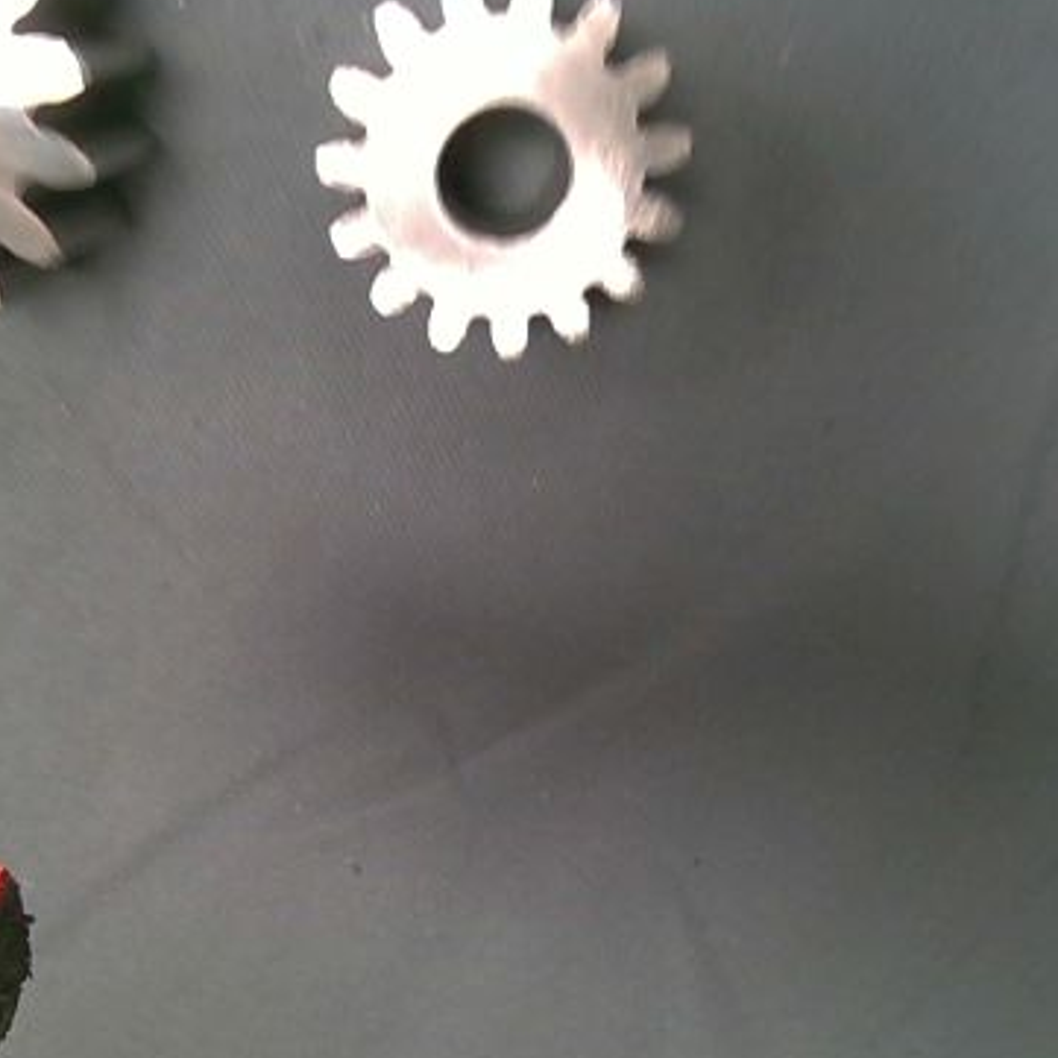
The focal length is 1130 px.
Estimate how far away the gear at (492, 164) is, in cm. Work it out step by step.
Real size ~ 3.4 cm
Endpoints: (380, 254), (623, 62)
Size in the image = sqrt((623 - 380)**2 + (254 - 62)**2) = 310 px
Depth = focal length * real size / size in the image = 1130 * 3.4 / 310 = 12.4 cm
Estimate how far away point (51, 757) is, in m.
0.194
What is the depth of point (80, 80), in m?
0.120
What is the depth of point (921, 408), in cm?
16.5
